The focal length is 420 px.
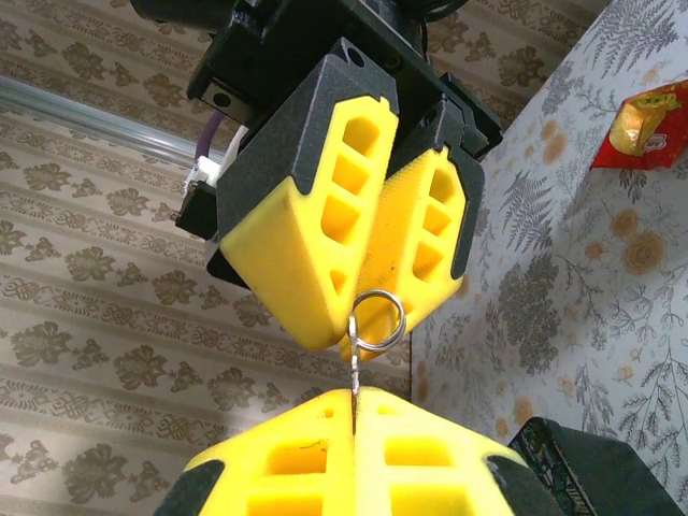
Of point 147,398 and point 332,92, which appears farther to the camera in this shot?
point 147,398

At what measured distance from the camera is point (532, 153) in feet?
1.914

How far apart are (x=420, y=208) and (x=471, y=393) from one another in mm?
500

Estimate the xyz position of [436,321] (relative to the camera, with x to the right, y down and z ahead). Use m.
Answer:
(0.150, 0.107, 0.707)

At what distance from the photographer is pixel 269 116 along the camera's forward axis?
0.141m

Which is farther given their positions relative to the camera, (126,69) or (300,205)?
(126,69)

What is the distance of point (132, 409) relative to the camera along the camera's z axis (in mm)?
579

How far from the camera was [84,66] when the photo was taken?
28.60 inches

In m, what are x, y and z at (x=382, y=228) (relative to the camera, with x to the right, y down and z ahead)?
(0.010, -0.009, 0.121)

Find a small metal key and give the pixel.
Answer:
[354,360]

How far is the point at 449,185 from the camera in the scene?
12.4 centimetres

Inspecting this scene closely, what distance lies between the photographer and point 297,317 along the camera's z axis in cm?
10.2

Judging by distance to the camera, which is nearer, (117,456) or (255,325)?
(117,456)

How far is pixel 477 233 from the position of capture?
66.7 centimetres

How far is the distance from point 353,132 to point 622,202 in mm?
404

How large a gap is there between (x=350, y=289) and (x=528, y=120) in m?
0.625

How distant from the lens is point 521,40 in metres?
0.619

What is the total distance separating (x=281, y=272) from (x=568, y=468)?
0.275m
